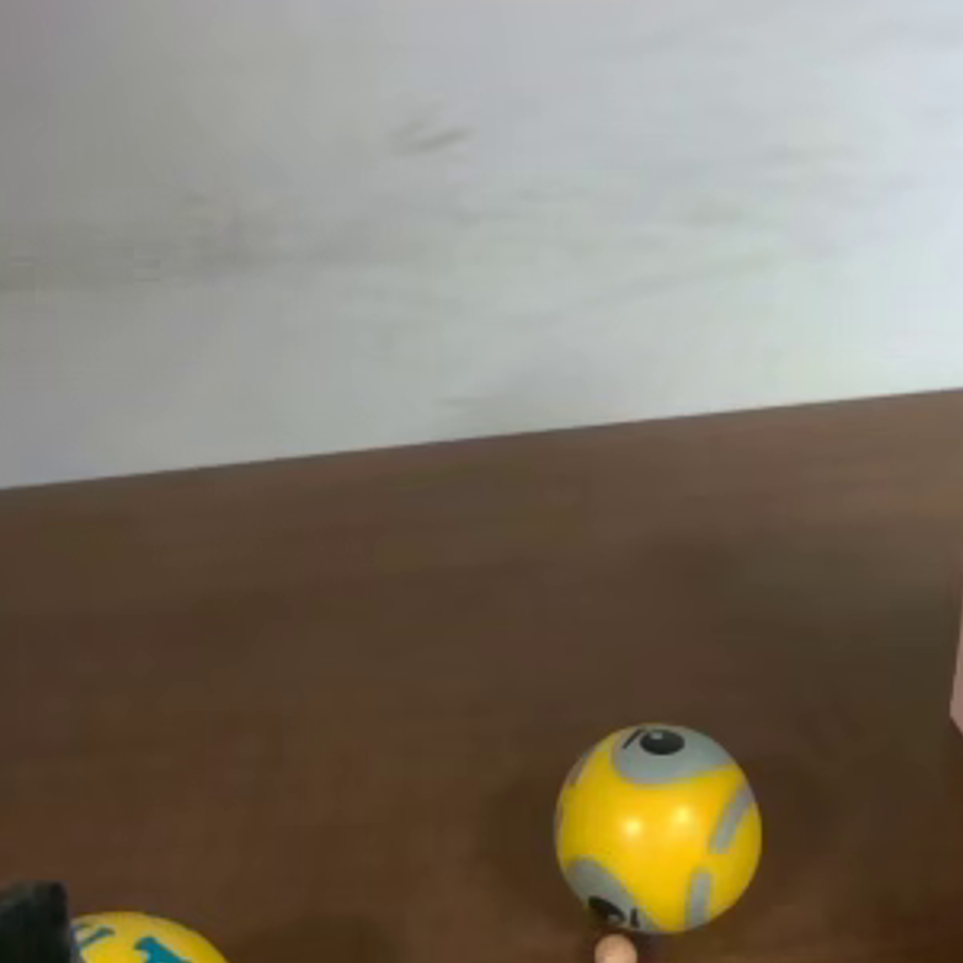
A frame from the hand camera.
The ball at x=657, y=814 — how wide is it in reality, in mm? 56 mm.
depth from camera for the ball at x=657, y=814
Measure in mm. 270 mm.
